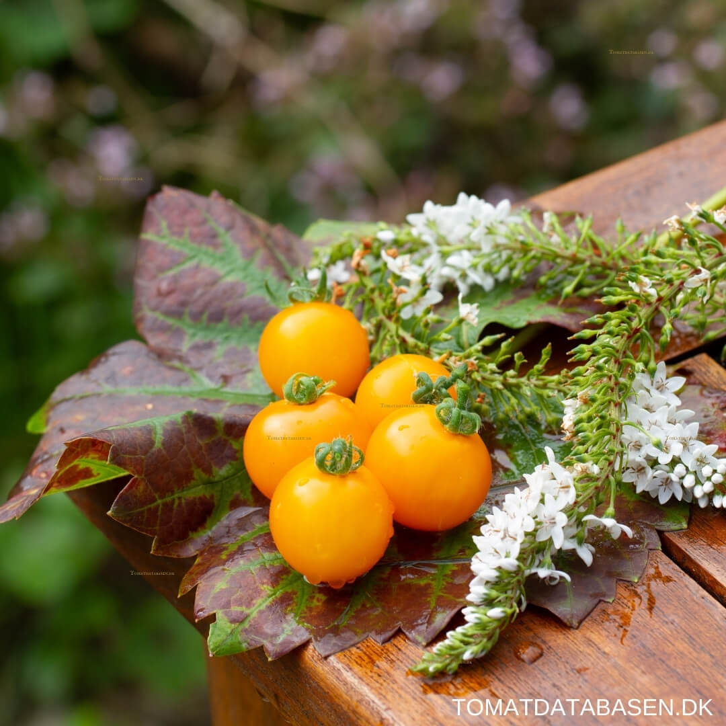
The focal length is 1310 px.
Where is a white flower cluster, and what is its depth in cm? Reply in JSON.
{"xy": [543, 527], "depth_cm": 29.0}
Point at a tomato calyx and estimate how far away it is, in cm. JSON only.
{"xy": [458, 412], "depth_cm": 30.3}
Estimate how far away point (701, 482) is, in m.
0.311
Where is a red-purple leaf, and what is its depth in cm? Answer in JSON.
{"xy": [210, 283], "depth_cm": 38.7}
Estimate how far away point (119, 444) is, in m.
0.320
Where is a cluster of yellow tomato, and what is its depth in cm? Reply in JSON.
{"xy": [368, 426], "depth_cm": 32.8}
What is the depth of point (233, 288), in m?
0.387
